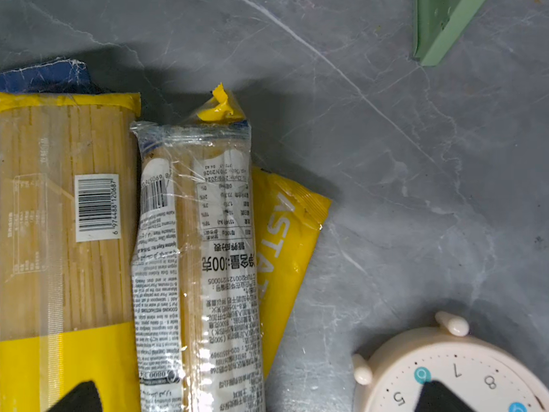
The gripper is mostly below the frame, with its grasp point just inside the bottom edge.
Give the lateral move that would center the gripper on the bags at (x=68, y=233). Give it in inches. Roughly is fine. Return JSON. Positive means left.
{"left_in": 4}
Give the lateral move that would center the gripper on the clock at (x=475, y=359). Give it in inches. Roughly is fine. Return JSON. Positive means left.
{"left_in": -6}
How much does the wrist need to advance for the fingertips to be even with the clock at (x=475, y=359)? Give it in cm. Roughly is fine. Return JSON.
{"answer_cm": 8}
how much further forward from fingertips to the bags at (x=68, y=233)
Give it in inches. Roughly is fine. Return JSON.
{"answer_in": 4}
